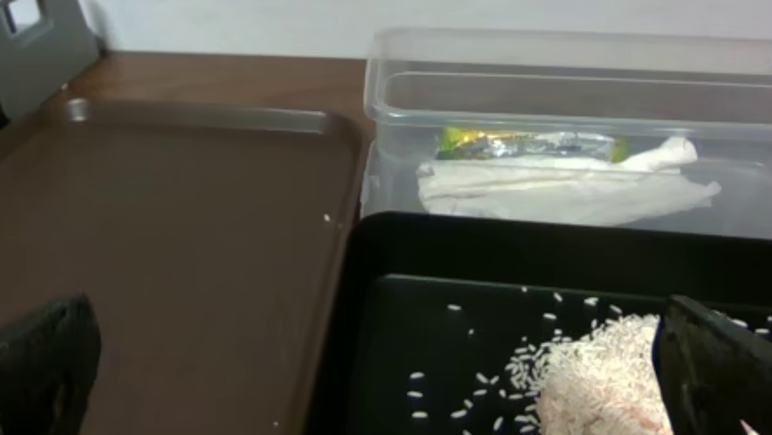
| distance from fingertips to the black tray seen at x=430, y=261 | 0.242 m |
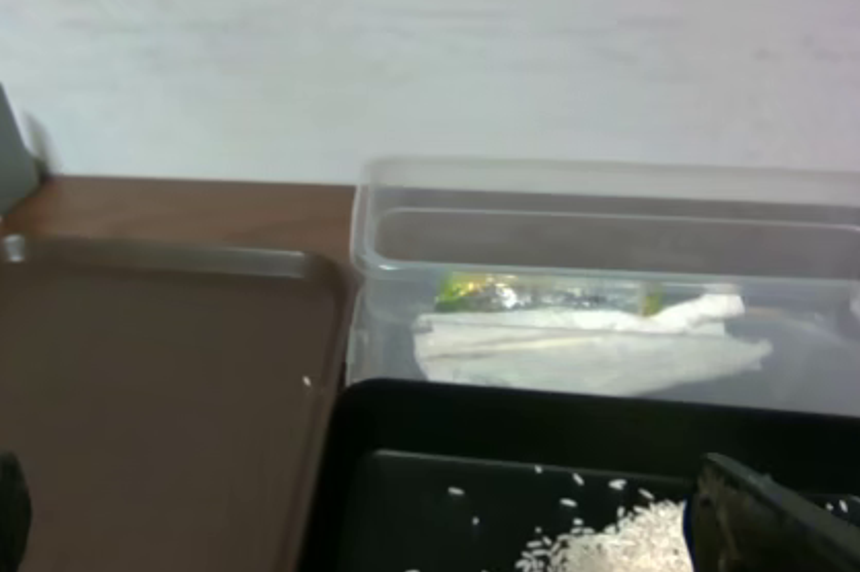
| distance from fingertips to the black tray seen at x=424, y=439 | 0.248 m |
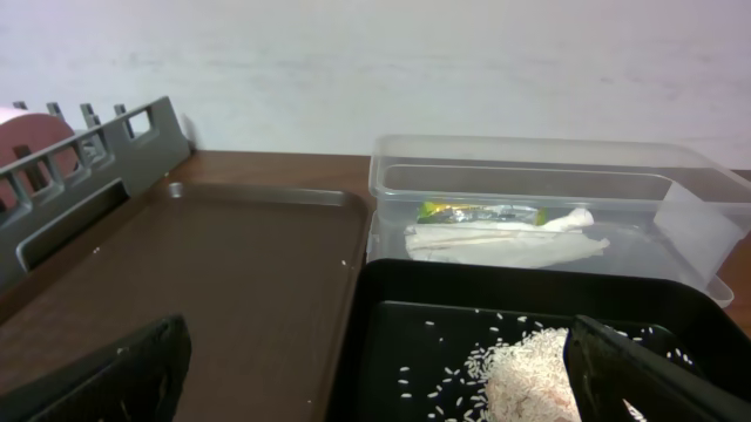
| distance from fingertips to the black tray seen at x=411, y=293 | 0.242 m |
